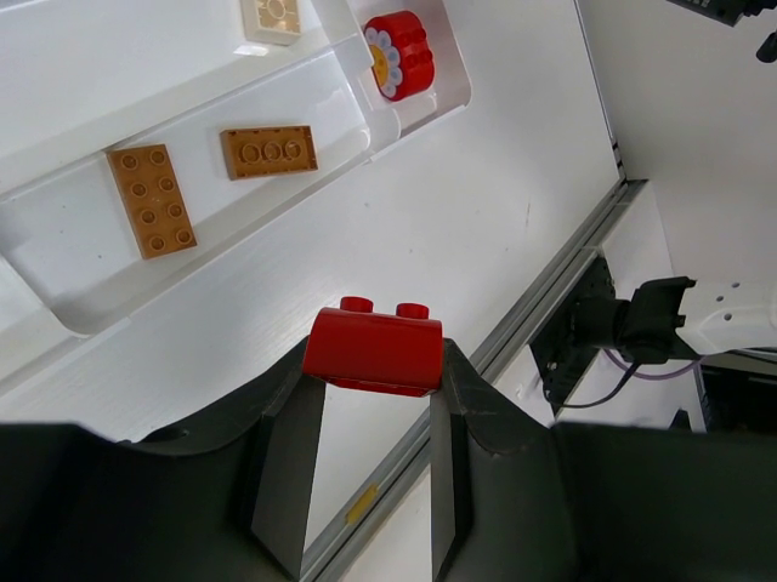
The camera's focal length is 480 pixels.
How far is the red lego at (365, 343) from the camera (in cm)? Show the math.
Actual span ≈ 3.3 cm
Edges: (310, 336), (442, 354)
Span in pixels = √((442 - 310)² + (354 - 336)²) = 133 px
Depth = focal length · actual span / span in pixels = 480 · 3.3 / 133 = 11.9 cm
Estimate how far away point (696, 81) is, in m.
0.61
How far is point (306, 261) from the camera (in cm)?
36.5
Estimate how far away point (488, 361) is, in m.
0.52
